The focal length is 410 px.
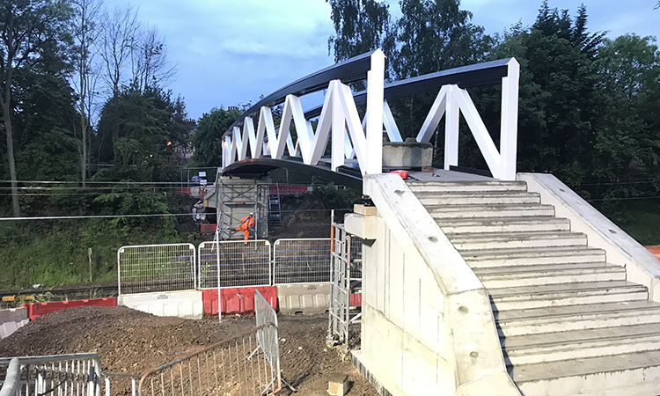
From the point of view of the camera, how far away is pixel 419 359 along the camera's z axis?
195 inches

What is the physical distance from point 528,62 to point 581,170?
343 inches

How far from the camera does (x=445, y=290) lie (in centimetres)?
421

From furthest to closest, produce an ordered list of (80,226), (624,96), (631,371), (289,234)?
(624,96) → (289,234) → (80,226) → (631,371)

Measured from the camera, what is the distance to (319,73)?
32.1 feet

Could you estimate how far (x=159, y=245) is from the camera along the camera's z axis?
11.5 m

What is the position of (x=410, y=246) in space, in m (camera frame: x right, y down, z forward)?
(0.99, 0.60, 5.05)

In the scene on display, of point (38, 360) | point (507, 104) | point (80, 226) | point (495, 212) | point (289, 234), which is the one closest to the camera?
point (38, 360)

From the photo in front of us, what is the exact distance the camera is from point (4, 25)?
21766 mm

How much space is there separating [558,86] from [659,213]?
40.4 ft

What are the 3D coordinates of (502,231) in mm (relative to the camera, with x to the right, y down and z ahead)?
(2616, 499, 6246)

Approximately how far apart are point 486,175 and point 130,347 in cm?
794

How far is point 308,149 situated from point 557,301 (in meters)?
7.92

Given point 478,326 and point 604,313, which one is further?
point 604,313

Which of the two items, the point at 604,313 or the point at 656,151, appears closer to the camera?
the point at 604,313

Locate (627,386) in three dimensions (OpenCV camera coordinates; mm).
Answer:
(3173, 2011, 4398)

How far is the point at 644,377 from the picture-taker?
4445mm

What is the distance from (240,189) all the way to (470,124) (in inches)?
686

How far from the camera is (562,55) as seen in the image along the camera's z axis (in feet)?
89.9

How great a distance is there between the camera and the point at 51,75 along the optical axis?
2452cm

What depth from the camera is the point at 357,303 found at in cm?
1193

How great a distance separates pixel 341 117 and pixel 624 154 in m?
27.5

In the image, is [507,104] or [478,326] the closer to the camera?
[478,326]
